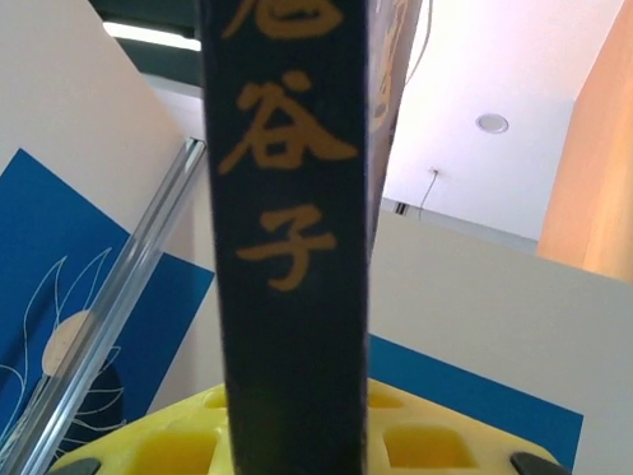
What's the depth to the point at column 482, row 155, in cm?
252.9 centimetres.

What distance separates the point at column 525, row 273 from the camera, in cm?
69.8 centimetres.

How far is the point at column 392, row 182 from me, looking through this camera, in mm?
3099 millimetres.

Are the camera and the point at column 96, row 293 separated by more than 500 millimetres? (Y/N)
Y.

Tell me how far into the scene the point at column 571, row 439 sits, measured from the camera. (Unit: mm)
618 millimetres.

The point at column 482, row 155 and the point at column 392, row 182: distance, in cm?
67.9 centimetres.

